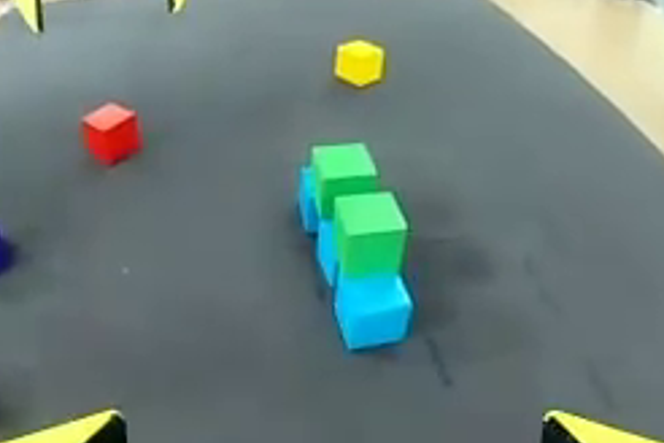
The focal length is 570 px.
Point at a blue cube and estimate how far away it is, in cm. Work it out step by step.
Location: (376, 309)
Edge pixels: (373, 276), (373, 347)
Apparent size = 347 - 276 = 71 px
Actual size ≈ 3.6 cm
Distance from the camera = focal length · actual size / apparent size = 570 · 3.6 / 71 = 28.9 cm
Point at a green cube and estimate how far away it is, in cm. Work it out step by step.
Location: (371, 220)
Edge pixels: (371, 193), (371, 274)
Apparent size = 274 - 193 = 81 px
Actual size ≈ 4.0 cm
Distance from the camera = focal length · actual size / apparent size = 570 · 4.0 / 81 = 28.1 cm
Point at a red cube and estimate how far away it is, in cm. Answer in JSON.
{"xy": [112, 125], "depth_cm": 37.5}
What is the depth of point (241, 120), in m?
0.449
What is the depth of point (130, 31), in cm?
57.6
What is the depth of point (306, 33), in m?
0.594
